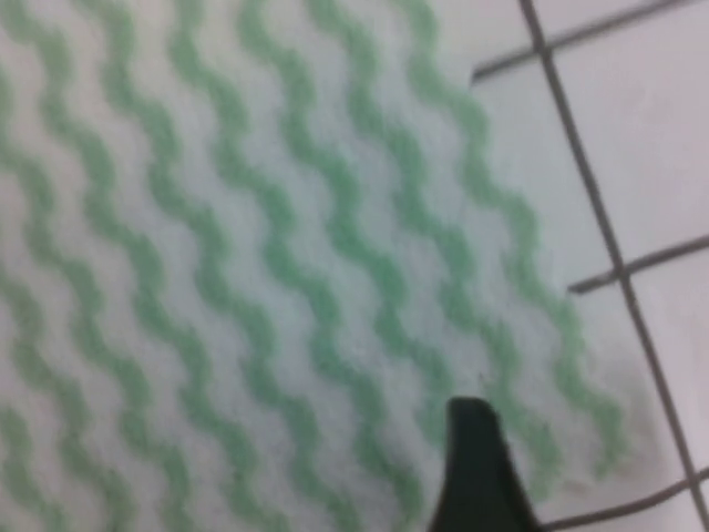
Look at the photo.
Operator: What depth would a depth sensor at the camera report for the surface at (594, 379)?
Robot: 0.159 meters.
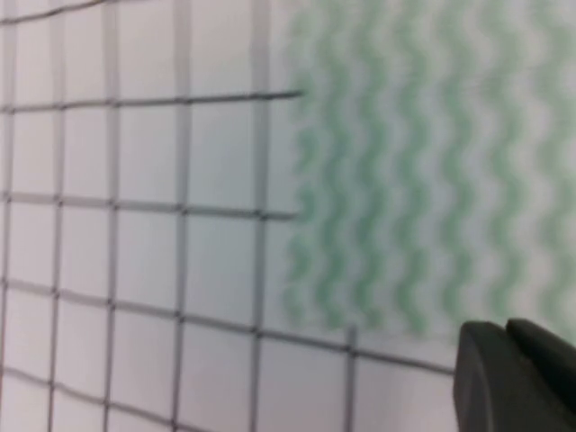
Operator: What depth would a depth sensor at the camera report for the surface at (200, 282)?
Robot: 0.273 meters.
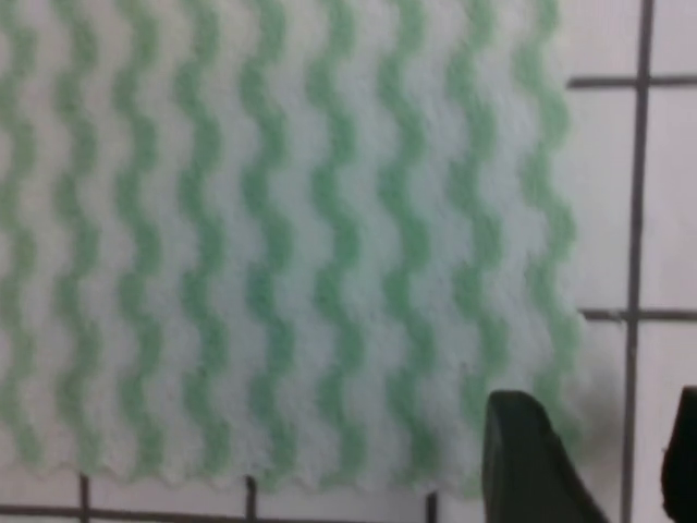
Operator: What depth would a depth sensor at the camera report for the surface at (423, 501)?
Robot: 0.165 meters.
